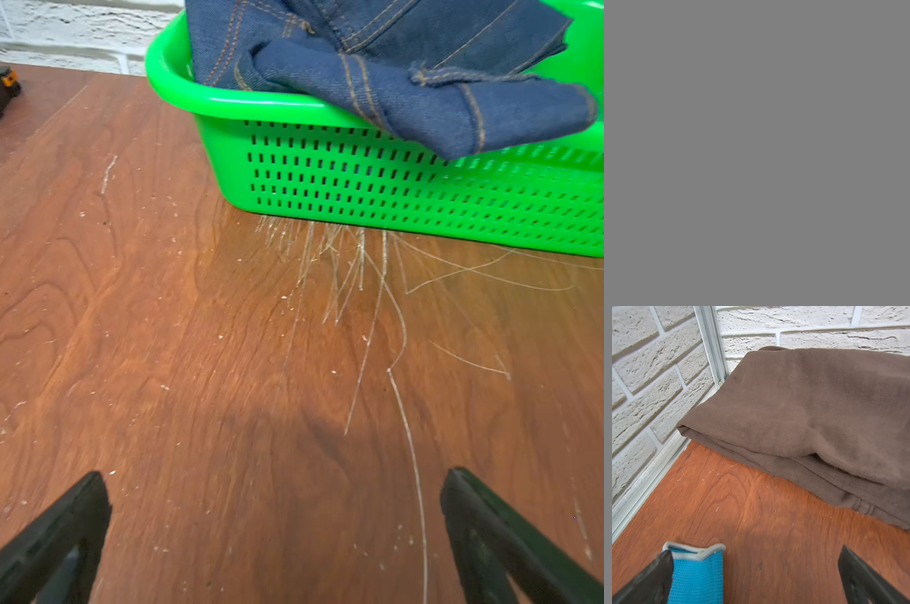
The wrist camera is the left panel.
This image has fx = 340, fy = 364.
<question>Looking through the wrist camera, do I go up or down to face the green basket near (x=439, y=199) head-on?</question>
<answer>up</answer>
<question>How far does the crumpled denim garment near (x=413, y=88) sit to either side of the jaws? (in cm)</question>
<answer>5.6 right</answer>
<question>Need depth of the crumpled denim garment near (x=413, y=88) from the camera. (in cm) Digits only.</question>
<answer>14.8</answer>
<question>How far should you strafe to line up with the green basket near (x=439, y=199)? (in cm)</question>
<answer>9.7 right</answer>
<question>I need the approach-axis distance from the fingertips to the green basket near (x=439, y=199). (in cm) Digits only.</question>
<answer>15.6</answer>
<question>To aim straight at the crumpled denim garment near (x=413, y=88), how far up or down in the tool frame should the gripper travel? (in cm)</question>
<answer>9.9 up</answer>
